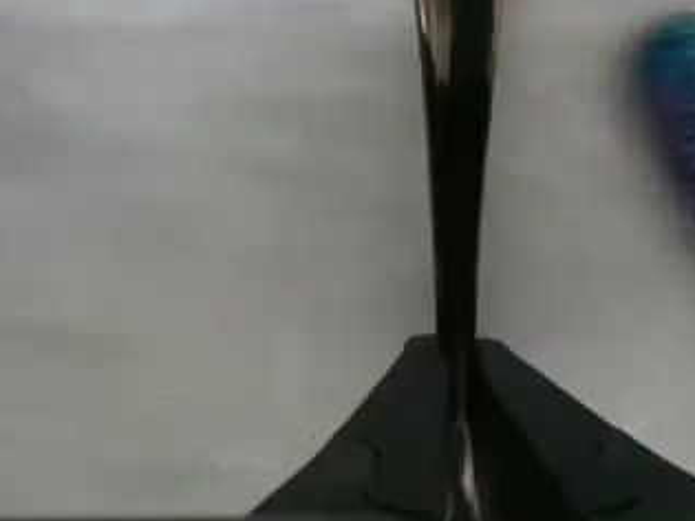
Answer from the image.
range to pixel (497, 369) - 0.091 m
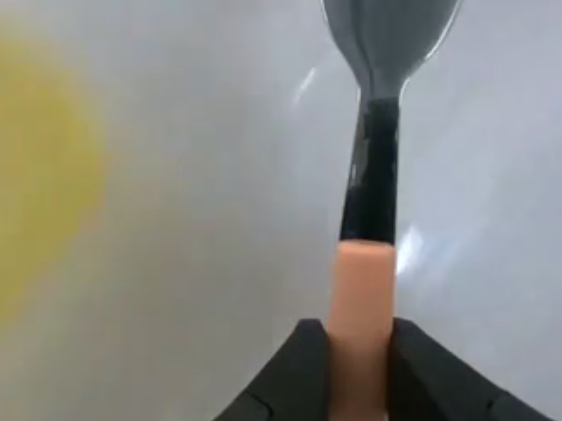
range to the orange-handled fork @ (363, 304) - 0.095 m
